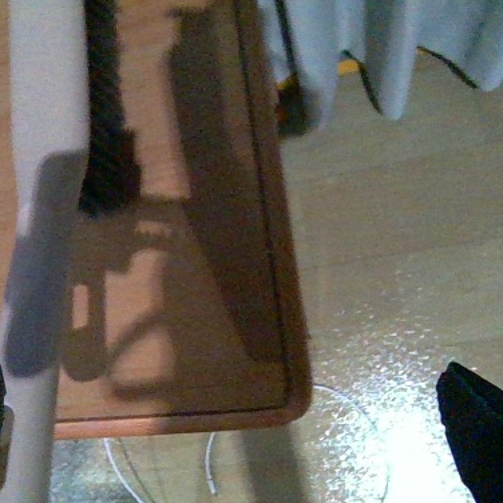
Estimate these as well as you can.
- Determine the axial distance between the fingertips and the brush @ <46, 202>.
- 122 mm.
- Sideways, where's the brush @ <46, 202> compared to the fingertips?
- 60 mm left, more or less.
